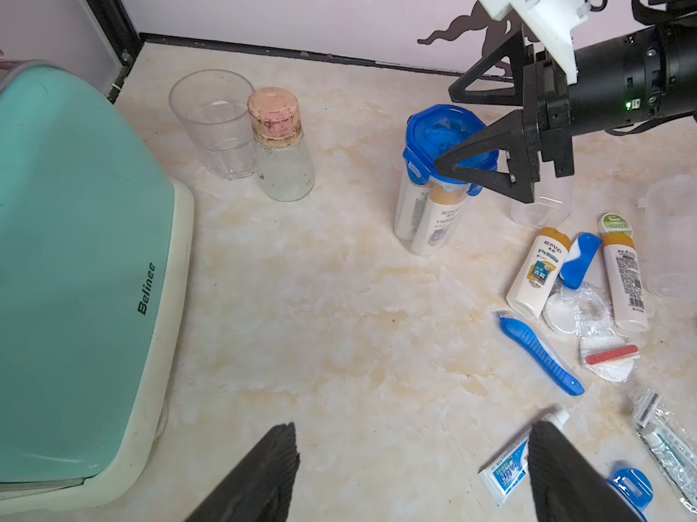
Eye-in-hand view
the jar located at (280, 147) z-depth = 36.7 centimetres
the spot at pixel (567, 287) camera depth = 37.3 centimetres
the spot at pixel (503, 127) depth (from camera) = 21.1 centimetres
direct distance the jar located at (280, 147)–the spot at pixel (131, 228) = 14.5 centimetres
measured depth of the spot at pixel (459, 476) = 30.3 centimetres
